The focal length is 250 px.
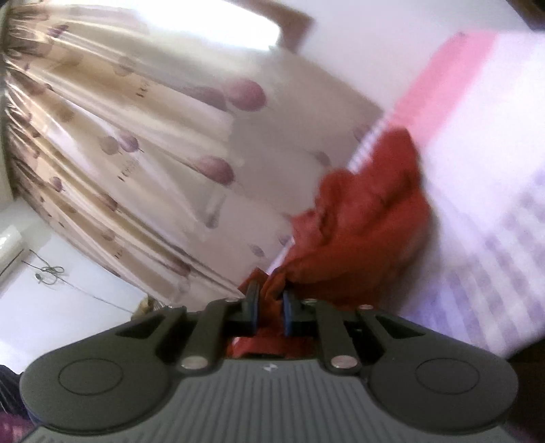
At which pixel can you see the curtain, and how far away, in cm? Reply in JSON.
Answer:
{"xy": [112, 143], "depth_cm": 91.2}

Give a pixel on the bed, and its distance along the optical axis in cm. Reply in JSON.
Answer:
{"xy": [484, 164], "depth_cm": 20.7}

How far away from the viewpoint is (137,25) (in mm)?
572

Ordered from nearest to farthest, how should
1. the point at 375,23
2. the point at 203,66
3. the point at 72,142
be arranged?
1. the point at 375,23
2. the point at 203,66
3. the point at 72,142

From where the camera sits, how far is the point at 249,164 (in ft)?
2.663

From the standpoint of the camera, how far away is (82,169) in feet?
3.196

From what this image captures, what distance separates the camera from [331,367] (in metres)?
0.054

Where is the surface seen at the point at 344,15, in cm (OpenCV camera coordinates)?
(20.4, -58.8, 50.7)

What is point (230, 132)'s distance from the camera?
30.22 inches

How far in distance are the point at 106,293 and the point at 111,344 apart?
199.0cm

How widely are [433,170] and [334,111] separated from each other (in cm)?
43.0

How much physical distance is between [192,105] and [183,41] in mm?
224

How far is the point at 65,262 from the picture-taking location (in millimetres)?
1527

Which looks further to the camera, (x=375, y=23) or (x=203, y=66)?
(x=203, y=66)

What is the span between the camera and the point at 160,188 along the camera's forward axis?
99.6cm

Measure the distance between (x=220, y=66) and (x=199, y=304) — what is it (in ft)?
3.865

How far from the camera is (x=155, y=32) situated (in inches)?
23.26

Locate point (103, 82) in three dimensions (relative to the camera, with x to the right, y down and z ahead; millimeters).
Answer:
(-633, -546, 703)

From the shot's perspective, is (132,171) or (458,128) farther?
(132,171)

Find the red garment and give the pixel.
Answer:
(361, 231)
